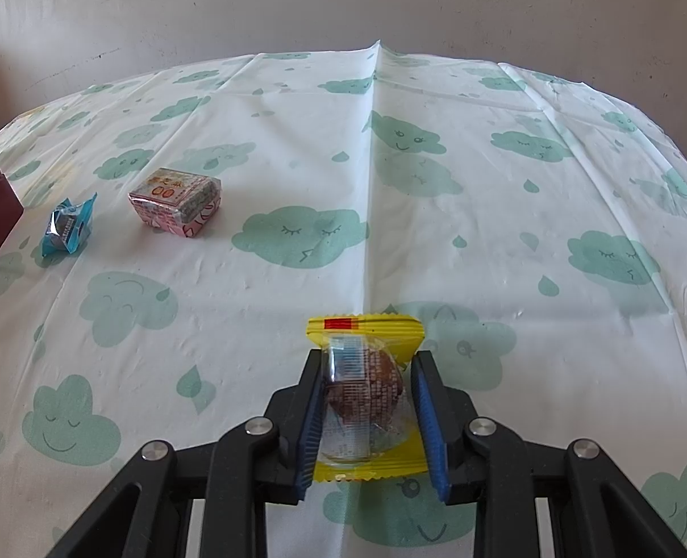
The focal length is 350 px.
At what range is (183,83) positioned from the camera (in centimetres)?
36.3

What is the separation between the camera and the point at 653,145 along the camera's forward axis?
25.1cm

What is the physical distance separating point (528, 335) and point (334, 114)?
22.4 cm

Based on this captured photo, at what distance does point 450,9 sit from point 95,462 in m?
1.171

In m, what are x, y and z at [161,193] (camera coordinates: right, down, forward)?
(-0.100, -0.046, 0.169)

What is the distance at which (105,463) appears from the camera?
10.4cm

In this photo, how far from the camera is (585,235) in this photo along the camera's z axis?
172 mm

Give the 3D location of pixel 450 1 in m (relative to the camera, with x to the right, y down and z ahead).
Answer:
(0.299, -0.814, 0.749)

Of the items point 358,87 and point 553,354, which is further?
point 358,87

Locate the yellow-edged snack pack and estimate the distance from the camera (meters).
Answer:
[365,386], 0.102 meters

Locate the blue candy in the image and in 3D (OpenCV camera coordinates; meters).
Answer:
(67, 229), at (-0.172, -0.028, 0.165)

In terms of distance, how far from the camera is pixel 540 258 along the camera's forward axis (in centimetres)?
16.2

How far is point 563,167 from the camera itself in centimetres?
21.7

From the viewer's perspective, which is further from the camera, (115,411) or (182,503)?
(115,411)

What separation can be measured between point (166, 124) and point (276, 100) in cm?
11.0

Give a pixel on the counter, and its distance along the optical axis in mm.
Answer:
(430,228), 178 mm

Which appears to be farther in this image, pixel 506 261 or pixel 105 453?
pixel 506 261

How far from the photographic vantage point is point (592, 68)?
776 millimetres

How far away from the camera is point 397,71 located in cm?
33.0

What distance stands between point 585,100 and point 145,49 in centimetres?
138.4

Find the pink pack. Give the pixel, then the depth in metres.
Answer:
(174, 202), 0.165 metres
